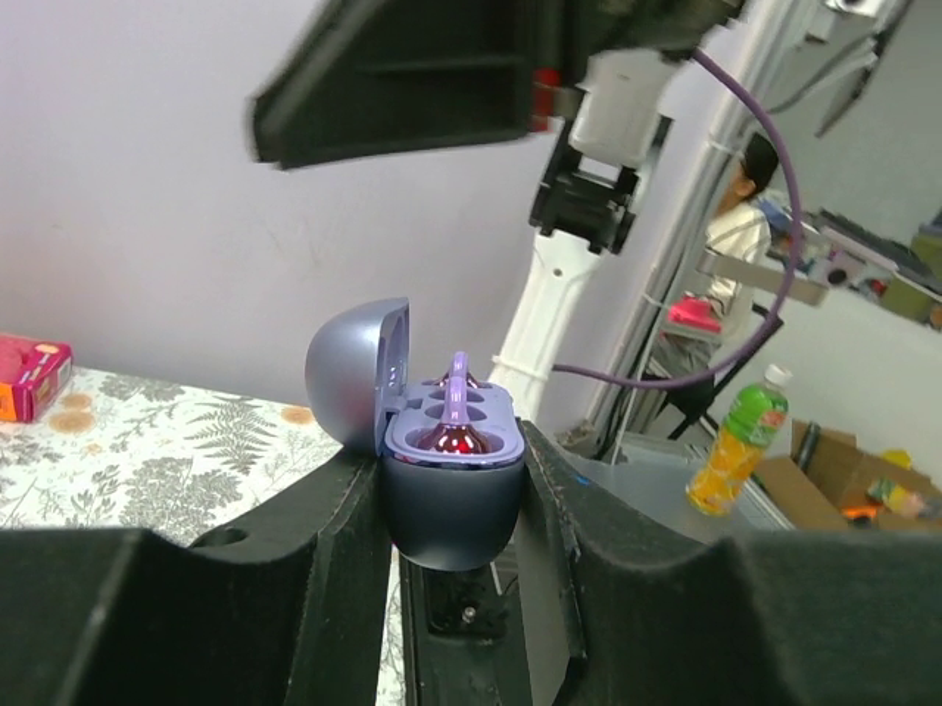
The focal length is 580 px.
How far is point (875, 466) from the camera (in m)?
1.924
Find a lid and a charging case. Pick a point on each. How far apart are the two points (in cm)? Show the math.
Lid: at (358, 353), depth ~ 10.0 cm
Charging case: at (449, 503), depth ~ 10.0 cm
Difference across the image ~ 3.0 cm
Depth difference = 10.0 - 10.0 = 0.0 cm
Distance = sqrt(difference across the image**2 + depth difference**2) = sqrt(3.0**2 + 0.0**2) = 3.0 cm
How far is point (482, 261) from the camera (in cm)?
74.2
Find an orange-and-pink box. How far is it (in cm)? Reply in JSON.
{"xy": [34, 366], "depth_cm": 59.4}
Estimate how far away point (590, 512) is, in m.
0.086
